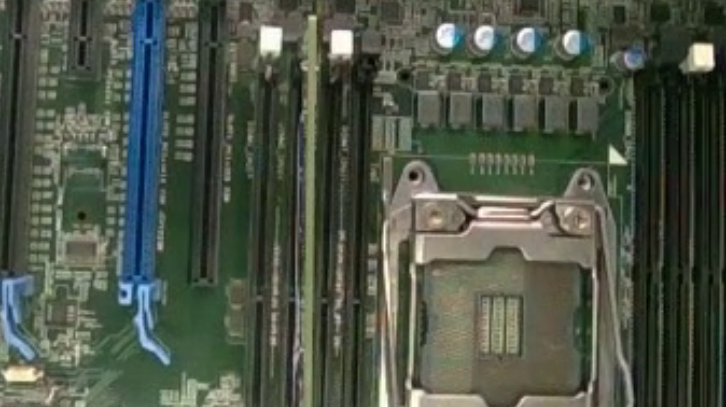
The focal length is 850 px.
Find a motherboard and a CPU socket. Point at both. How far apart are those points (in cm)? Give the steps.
Motherboard: at (186, 173), depth ≈ 27.7 cm
CPU socket: at (503, 345), depth ≈ 27.4 cm
Difference across the image ≈ 11.7 cm
Depth difference = 27.7 − 27.4 = 0.3 cm
Distance = √(difference across the image² + depth difference²) = √(11.7² + 0.3²) = 11.7 cm
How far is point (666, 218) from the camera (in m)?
0.279
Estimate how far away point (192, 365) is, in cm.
27.3
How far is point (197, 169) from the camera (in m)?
0.275
